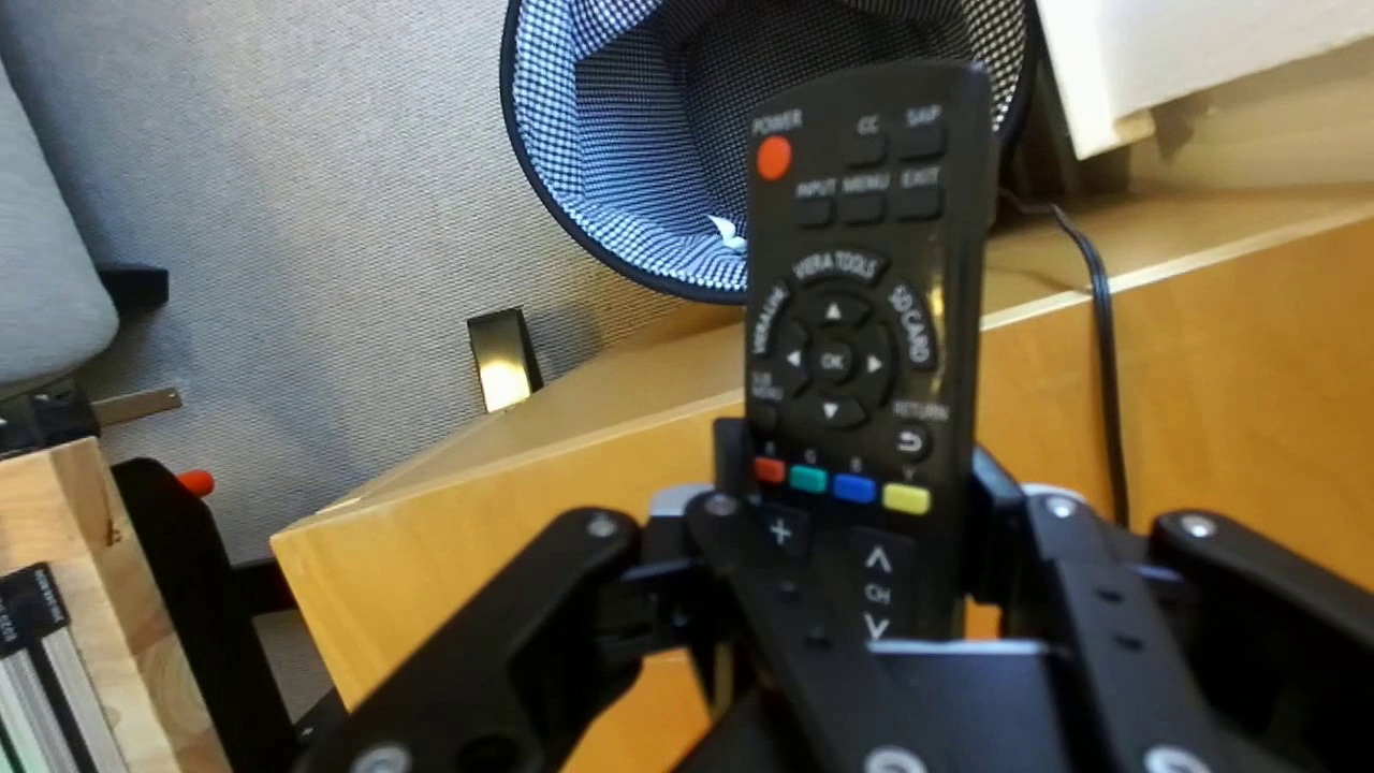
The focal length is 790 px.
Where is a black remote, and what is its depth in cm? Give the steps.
Pixel: (871, 141)
Endpoints: (746, 346), (977, 352)
Span in pixels = sqrt((977 - 746)^2 + (352 - 346)^2) = 231 px
Actual span ≈ 4.3 cm
Depth = focal length * actual span / span in pixels = 790 * 4.3 / 231 = 14.7 cm
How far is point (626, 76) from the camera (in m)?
0.774
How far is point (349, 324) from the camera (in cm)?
115.2
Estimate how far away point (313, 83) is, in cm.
108.9
